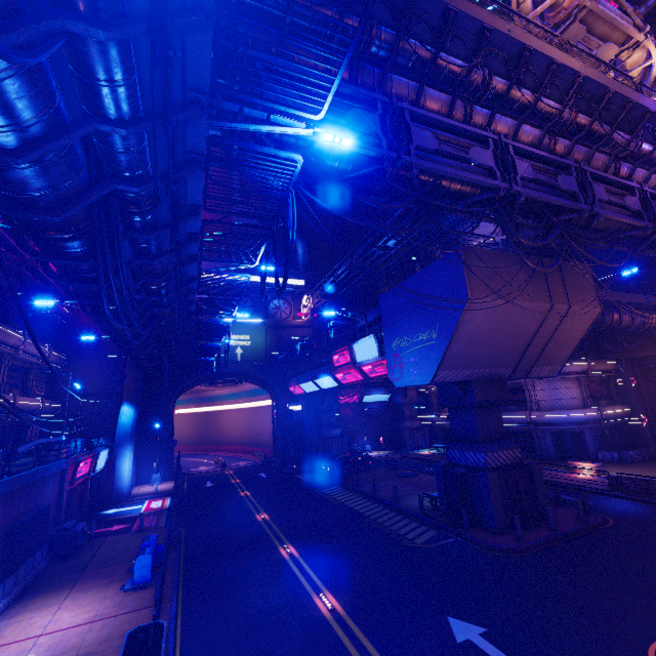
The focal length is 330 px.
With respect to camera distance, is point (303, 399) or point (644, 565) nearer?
point (644, 565)

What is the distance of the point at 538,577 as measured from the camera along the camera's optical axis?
40.1 ft

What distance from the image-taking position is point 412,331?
60.9ft

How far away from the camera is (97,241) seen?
679 centimetres

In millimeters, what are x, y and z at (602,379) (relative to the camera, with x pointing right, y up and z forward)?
(28396, -5361, 33969)

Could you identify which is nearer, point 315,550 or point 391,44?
point 391,44

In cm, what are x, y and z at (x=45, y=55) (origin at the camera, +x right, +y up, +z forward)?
(-306, 295, 355)

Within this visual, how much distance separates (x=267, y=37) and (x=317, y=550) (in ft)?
67.1

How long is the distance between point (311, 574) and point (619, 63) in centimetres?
3141

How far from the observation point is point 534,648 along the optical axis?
8.84 metres

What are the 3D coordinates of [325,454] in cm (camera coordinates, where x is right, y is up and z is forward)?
(-32, -1561, 4044)

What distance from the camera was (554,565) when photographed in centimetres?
1299

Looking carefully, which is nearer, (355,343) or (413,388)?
(355,343)

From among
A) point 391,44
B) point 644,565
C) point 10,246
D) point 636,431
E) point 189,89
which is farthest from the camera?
point 636,431

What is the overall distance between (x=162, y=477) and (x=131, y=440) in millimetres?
7853

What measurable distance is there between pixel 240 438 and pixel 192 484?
24.4 meters

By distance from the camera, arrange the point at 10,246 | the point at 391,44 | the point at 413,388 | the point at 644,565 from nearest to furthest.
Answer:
the point at 391,44, the point at 644,565, the point at 10,246, the point at 413,388

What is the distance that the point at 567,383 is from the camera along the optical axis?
32.1 metres

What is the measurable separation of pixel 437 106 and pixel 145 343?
17.5m

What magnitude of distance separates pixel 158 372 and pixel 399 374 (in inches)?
772

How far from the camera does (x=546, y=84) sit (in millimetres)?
12633

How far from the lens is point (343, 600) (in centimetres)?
1168

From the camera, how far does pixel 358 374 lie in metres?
26.3
